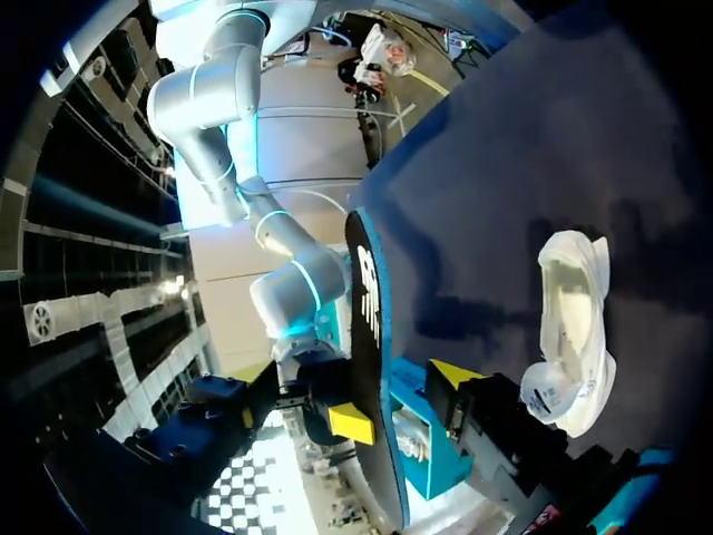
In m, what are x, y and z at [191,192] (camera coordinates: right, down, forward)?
(-1.156, -0.571, 1.304)

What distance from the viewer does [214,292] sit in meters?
1.855

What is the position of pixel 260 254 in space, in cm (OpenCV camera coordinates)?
(-82.2, -16.0, 193.8)

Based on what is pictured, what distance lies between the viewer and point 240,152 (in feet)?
4.391

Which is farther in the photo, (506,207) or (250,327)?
(250,327)

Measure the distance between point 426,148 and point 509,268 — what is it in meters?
0.335

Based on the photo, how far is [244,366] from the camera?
2043mm

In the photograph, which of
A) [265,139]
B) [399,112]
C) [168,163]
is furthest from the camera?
[168,163]

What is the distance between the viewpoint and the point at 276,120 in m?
1.965

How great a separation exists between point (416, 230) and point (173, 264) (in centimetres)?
718.4

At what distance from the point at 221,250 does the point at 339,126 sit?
174.7cm

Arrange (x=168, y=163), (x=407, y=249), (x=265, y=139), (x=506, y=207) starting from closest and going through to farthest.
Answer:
1. (x=506, y=207)
2. (x=407, y=249)
3. (x=265, y=139)
4. (x=168, y=163)

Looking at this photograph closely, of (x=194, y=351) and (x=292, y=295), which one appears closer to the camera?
(x=292, y=295)

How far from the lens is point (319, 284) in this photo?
0.398 metres

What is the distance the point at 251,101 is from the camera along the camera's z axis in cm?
25.0

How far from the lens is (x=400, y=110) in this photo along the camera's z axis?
66.57 inches

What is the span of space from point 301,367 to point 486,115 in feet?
1.597

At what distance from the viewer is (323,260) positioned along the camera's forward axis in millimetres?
414

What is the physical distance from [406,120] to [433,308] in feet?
5.849

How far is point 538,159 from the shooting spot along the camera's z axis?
0.787 ft

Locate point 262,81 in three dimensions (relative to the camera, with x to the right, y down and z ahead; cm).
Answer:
(-101.4, -210.2, 180.6)

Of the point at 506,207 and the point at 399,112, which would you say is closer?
the point at 506,207

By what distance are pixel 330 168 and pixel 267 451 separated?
284.96 inches
